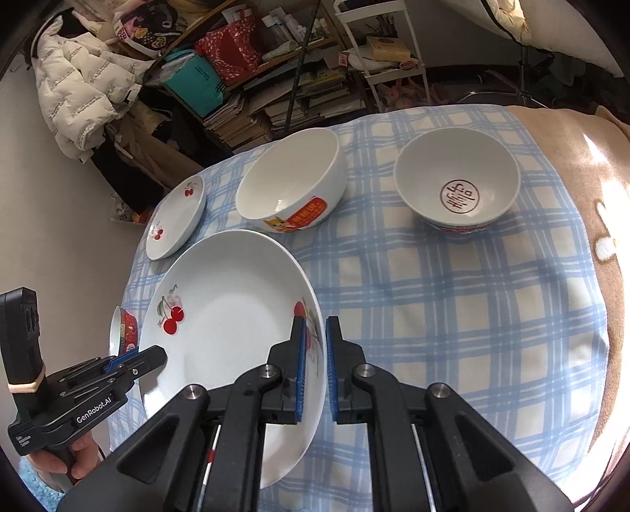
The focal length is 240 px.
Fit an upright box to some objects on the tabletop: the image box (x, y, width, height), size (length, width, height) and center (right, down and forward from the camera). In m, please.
white bowl: [394, 128, 126, 104]; [0.113, 0.107, 0.047]; [0.130, -0.072, 0.185] m

